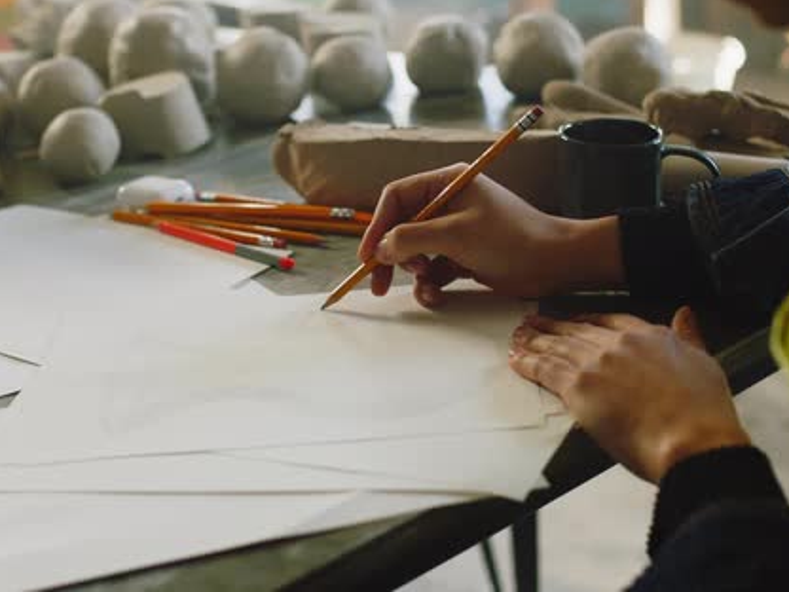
<question>The pencil in hand at pixel (444, 196), length end to end? Reply in plain English.</question>
<answer>It measures roughly 7.4 in.</answer>
<question>From the image, estimate how long the orange pencil at pixel (260, 211) really is. Reply in plain English.</question>
<answer>close to 6.4 in</answer>
<question>open gripper how much for the pencil in hand at pixel (444, 196)? Reply in plain English.</question>
<answer>Something like 0.3 in.</answer>
<question>Measure the straight-line distance from the pencil in hand at pixel (444, 196) to the orange pencil at pixel (260, 211). Reply in plain English.</question>
<answer>7.7 in or so.</answer>
